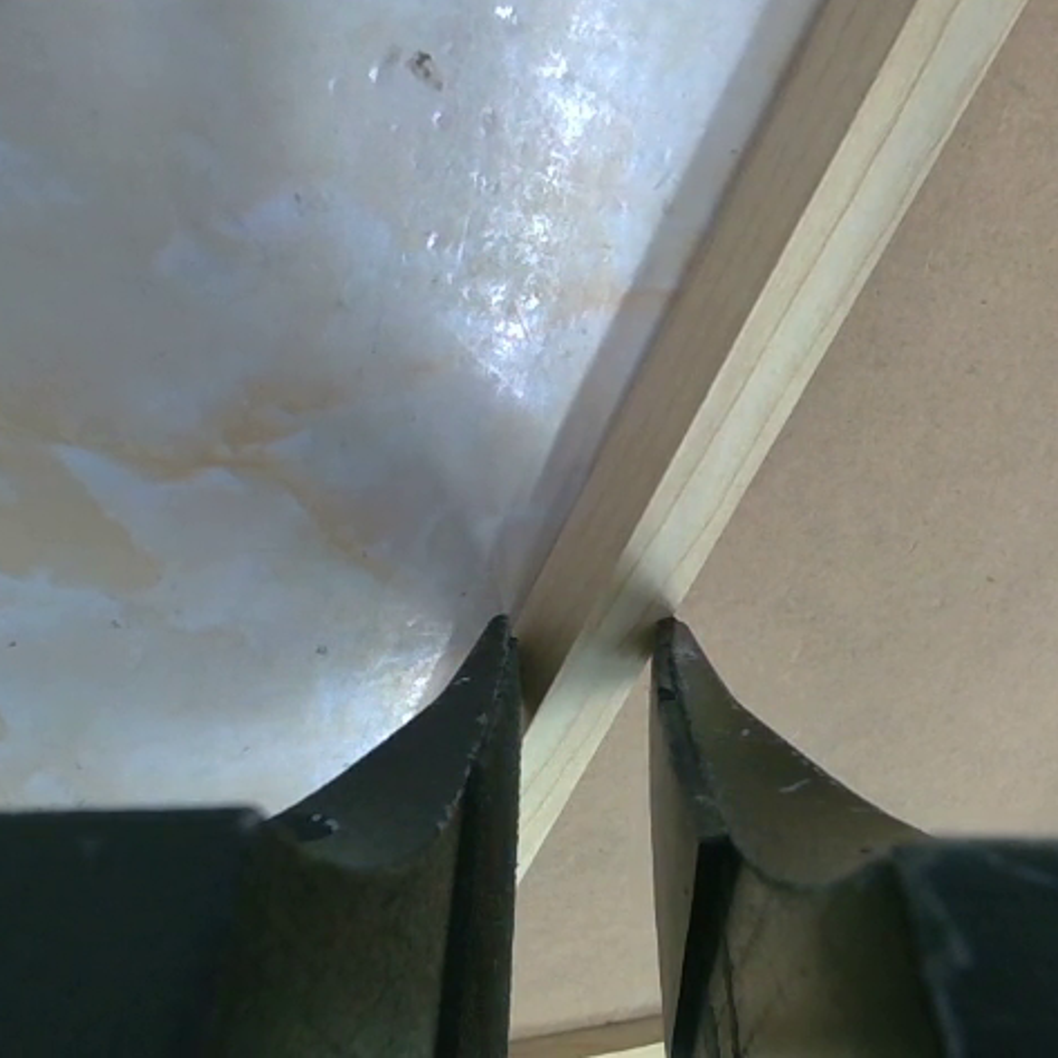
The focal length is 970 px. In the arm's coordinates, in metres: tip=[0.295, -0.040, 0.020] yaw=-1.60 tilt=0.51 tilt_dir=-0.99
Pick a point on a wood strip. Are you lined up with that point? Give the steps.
Wood strip: at (900, 41)
Spot straight below the gripper: (590, 646)
Error right in the image: about 0.036 m
Error up in the image: about 0.083 m
Image right, in the arm's axes = (cos(yaw), sin(yaw)) = (cos(-1.60), sin(-1.60)) = (-0.029, -1.000)
Image up, in the arm's axes = (-sin(yaw), cos(yaw)) = (1.000, -0.029)
Move = error right * image right + error up * image up = 0.036 * (-0.029, -1.000) + 0.083 * (1.000, -0.029) = (0.082, -0.038) m
Goal = tip + move = (0.295, -0.040) + (0.082, -0.038) = (0.377, -0.078) m
Distance to move = sqrt(0.082^2 + (-0.038)^2) = 0.090 m
Lined up (within 0.02 m)? 0.090 >= 0.02, so no
